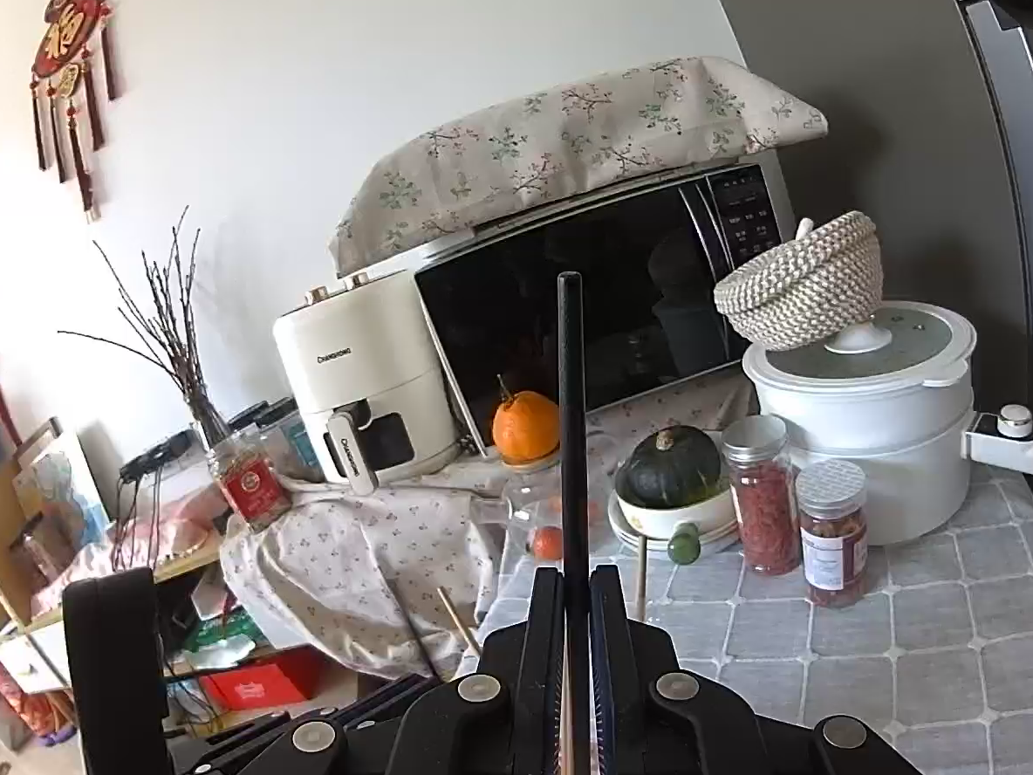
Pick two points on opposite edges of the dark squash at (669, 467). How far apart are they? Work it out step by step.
Actual size ≈ 8.6 cm
Edge pixels: (669, 427), (669, 508)
Apparent size = 508 - 427 = 81 px
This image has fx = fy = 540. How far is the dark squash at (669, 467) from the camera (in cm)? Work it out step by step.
Depth = focal length * actual size / apparent size = 540 * 8.6 / 81 = 57.3 cm
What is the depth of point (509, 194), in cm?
53.8
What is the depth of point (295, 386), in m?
0.701
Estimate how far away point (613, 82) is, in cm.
50.3
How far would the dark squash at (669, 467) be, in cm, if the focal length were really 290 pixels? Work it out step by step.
Depth = focal length * actual size / apparent size = 290 * 8.6 / 81 = 30.8 cm
